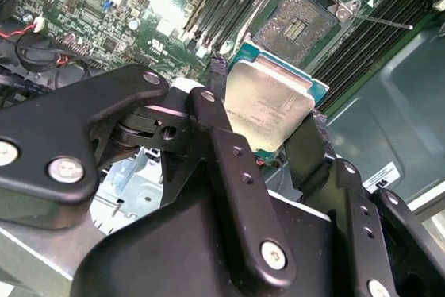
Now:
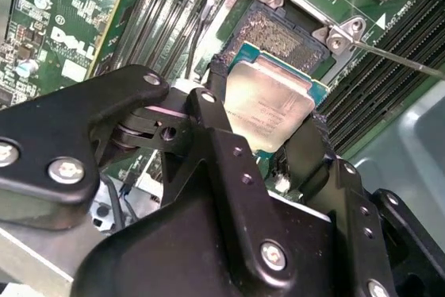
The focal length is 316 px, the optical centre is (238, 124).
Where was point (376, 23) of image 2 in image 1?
[367, 3]
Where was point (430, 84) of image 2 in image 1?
[402, 45]
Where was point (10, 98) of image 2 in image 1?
[114, 46]
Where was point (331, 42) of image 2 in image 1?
[339, 13]
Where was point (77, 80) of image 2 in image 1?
[166, 34]
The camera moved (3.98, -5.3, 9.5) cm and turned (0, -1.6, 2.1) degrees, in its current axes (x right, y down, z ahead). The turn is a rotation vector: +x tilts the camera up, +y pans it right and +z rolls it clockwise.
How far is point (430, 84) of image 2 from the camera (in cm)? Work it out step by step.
In image 1: (402, 45)
Lens distortion: small
Corrected for the turn = (402, 45) rotated by (0, 1.6, -2.1) degrees = (410, 38)
Shift in y = 38 - 84 = -46 px
Pixels from centre = 38 - 124 = -86 px
Depth = (focal length · move down - pixels from centre · move ahead) / shift = (316 · (-5.3) - (-86) · 9.5) / (-46) = (-1674.8 - (-817)) / (-46) = -857.8 / (-46) = 18.6 cm
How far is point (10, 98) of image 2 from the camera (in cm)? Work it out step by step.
In image 1: (114, 46)
Lens distortion: small
Corrected for the turn = (114, 46) rotated by (0, 1.6, -2.1) degrees = (121, 51)
Shift in x = 121 - 10 = 111 px
Pixels from centre = 121 - 238 = -117 px
Depth = (focal length · move right - pixels from centre · move ahead) / shift = (316 · 3.98 - (-117) · 9.5) / 111 = (1257.68 - (-1111.5)) / 111 = 2369.18 / 111 = 21.3 cm
